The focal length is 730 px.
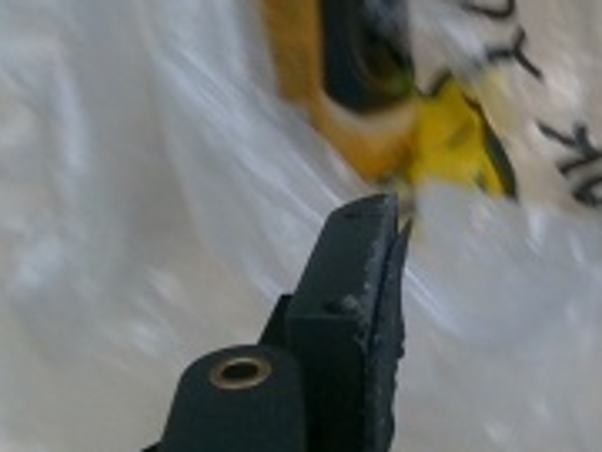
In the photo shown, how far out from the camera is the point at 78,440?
0.732 ft

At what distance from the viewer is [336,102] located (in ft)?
0.718

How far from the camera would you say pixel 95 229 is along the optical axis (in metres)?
0.241

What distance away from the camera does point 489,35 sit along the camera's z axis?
255 millimetres

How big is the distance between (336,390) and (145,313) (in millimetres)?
173

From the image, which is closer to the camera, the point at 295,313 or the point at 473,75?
the point at 295,313

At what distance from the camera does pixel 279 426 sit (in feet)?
0.209

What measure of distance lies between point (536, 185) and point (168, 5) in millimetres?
130

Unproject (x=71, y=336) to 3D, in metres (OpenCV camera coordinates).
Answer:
(-0.068, 0.033, 0.240)

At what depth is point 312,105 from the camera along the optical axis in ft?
0.735

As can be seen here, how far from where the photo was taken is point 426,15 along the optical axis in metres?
0.269

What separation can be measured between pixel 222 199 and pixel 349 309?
14.7 cm

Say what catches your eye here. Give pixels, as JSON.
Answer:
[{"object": "clear bag", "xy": [158, 172]}]

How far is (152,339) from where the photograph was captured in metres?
0.237

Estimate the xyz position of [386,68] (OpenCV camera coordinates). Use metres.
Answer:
(0.026, -0.047, 0.214)

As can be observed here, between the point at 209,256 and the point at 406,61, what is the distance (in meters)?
0.086

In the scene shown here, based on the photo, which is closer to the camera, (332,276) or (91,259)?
(332,276)

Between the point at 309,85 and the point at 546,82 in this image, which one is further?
the point at 546,82
